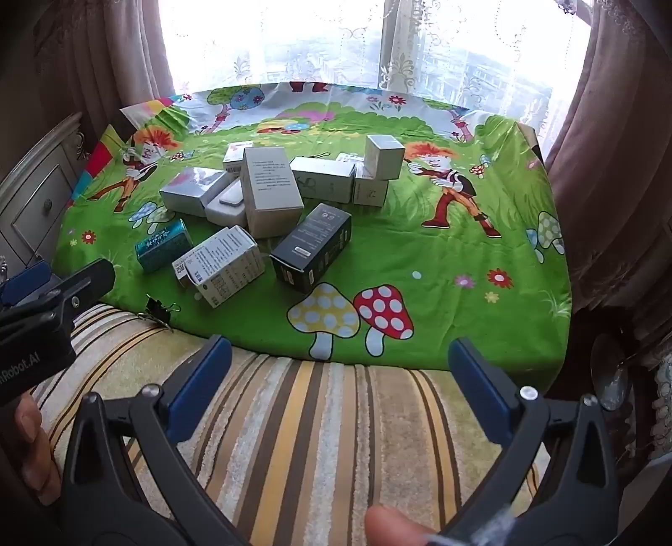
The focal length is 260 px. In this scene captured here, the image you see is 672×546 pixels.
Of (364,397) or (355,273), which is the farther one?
(355,273)

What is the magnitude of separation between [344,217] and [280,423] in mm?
192

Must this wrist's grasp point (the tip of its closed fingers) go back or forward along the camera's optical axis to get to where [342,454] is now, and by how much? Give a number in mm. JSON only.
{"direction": "back", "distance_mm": 24}

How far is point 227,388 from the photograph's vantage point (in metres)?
0.148

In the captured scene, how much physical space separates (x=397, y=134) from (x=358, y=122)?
0.307 feet

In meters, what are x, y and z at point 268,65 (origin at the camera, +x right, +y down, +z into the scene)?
(-0.196, -0.539, 0.541)

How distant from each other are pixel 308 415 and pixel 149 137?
0.629 m

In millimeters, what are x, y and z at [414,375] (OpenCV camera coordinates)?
(58, 89, 181)

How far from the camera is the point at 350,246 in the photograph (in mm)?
284

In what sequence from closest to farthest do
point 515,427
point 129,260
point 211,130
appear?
point 515,427, point 129,260, point 211,130

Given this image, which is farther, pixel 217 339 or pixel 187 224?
pixel 187 224

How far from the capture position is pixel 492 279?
10.18 inches

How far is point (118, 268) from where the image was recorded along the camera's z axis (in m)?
0.250

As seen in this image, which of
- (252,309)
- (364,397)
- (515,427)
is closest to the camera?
(515,427)

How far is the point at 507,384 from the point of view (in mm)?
66

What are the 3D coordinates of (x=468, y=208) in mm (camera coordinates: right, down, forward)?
(186, -76, 335)

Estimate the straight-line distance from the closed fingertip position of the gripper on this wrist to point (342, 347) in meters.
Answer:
0.091

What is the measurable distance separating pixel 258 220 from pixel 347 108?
1.456ft

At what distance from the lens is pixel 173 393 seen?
0.062 meters

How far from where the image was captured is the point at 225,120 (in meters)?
0.536

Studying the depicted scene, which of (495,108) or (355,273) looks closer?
(355,273)

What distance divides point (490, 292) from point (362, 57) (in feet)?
2.183

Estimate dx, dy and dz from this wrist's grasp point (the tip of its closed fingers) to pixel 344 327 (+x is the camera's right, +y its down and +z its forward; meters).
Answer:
(0.003, 0.022, 0.095)

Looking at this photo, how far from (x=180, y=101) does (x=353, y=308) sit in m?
0.718

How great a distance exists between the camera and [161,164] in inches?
16.46

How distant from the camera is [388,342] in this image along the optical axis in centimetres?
21.6

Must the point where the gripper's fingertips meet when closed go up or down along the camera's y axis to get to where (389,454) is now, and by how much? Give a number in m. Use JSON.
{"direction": "down", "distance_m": 0.063}
